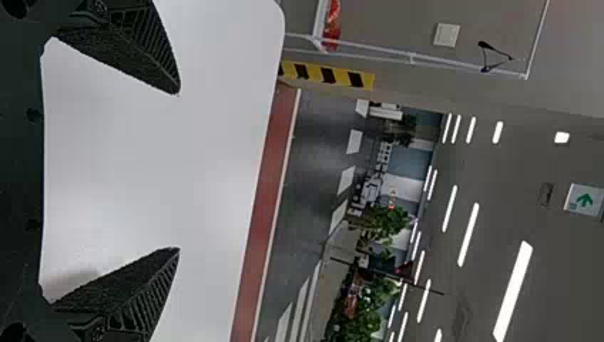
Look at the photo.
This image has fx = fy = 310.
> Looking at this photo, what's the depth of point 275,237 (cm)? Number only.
362.5
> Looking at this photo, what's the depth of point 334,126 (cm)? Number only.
509.7
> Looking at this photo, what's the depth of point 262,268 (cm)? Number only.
340.4
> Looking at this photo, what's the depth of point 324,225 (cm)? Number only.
617.5
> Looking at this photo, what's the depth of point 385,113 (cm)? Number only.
878.6
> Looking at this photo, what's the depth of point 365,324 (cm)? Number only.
998.4
